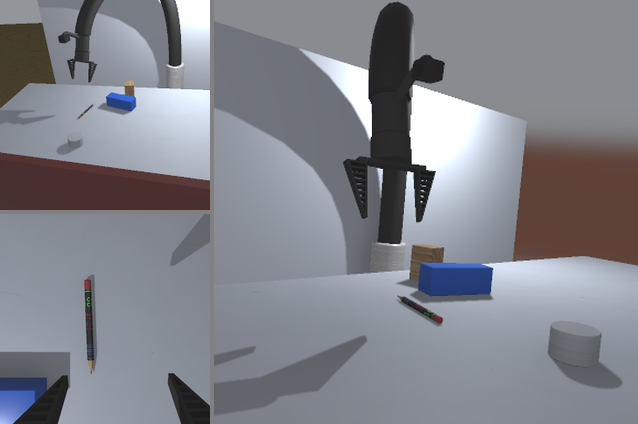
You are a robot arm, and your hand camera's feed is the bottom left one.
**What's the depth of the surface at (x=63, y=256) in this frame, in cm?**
approx. 29.8 cm

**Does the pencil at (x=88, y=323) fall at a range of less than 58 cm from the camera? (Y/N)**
Y

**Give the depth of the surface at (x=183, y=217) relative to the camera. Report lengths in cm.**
approx. 29.0 cm

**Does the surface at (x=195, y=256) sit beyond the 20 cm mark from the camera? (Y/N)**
Y

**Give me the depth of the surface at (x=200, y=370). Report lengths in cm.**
approx. 29.8 cm

